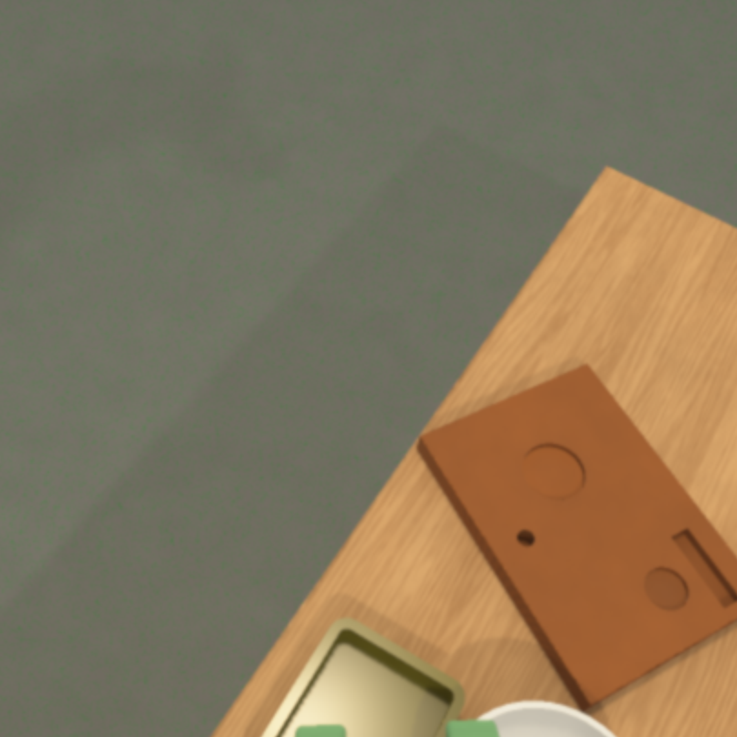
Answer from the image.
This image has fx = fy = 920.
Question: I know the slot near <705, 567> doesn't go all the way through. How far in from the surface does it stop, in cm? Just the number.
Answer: 0.7

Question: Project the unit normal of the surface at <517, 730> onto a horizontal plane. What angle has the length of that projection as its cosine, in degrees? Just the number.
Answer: 29

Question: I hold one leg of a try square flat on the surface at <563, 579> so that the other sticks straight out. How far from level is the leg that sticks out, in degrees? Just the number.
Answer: 90

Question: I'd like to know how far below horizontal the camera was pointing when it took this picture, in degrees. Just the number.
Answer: 55

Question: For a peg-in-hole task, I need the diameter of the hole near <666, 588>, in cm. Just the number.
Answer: 2.4

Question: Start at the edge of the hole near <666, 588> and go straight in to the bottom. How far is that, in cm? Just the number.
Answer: 0.3

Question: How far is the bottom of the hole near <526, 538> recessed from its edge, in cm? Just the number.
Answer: 1.1

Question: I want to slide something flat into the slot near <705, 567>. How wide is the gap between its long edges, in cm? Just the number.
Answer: 1.2

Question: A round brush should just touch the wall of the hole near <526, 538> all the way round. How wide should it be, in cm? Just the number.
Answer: 1.0

